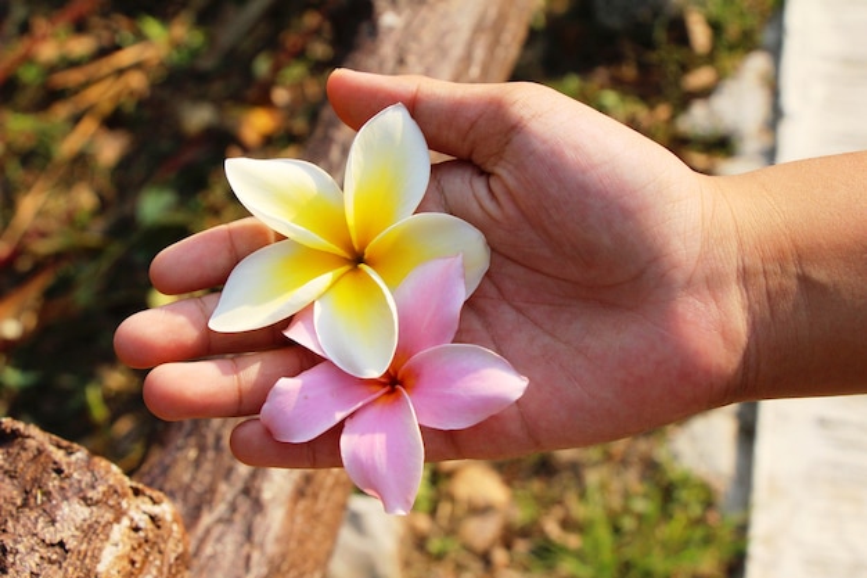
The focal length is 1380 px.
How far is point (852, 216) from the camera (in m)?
0.386
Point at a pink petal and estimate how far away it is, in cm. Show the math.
Position in the image: (460, 386)
Edge pixels: (403, 386), (526, 383)
Span in the image = sqrt((526 - 403)^2 + (386 - 383)^2) = 123 px
Real span ≈ 3.2 cm
Depth = focal length * real span / span in the image = 1380 * 3.2 / 123 = 35.9 cm
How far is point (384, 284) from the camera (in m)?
0.364
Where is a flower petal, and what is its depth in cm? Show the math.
Position in the image: (385, 173)
Edge pixels: (362, 248), (403, 106)
Span in the image = sqrt((403 - 362)^2 + (248 - 106)^2) = 148 px
Real span ≈ 4.1 cm
Depth = focal length * real span / span in the image = 1380 * 4.1 / 148 = 38.2 cm
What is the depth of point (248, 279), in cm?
37.3
